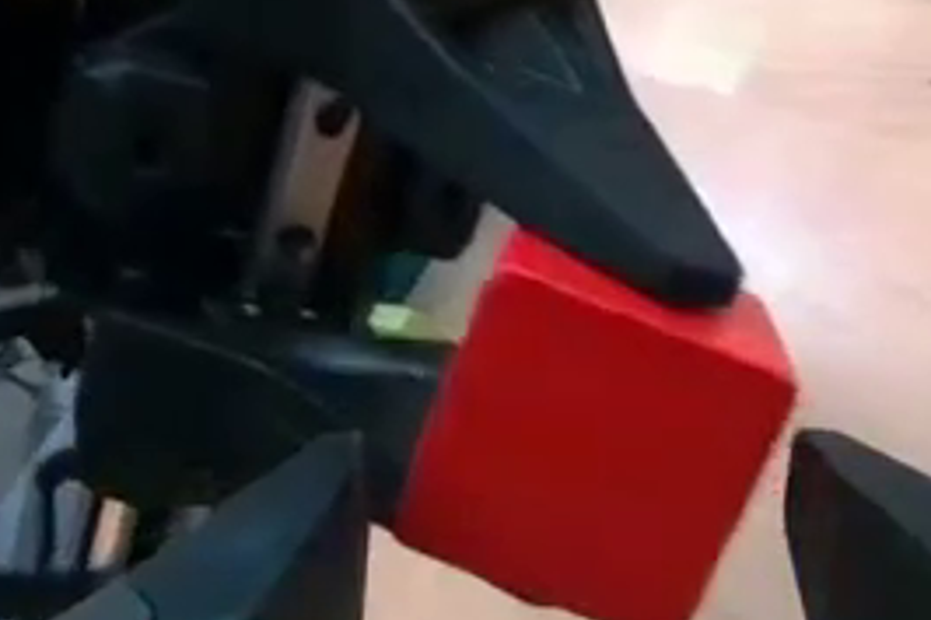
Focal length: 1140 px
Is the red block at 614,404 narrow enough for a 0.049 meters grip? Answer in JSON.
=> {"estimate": true}
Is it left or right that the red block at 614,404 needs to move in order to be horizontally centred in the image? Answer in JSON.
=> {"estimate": "left"}
